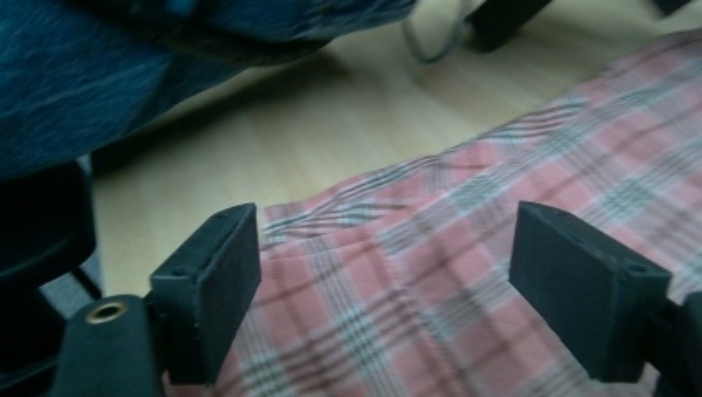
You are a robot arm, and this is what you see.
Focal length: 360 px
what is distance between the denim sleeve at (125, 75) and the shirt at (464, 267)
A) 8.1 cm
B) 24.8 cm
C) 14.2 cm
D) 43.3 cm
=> C
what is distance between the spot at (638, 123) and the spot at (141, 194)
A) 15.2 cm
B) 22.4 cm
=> B
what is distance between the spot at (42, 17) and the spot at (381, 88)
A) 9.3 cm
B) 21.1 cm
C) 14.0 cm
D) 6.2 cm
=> C
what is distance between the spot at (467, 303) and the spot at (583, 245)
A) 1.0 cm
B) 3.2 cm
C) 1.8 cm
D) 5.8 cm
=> D
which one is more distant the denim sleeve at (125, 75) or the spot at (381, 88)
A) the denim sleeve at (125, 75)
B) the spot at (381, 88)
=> B
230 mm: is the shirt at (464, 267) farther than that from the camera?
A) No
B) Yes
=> A
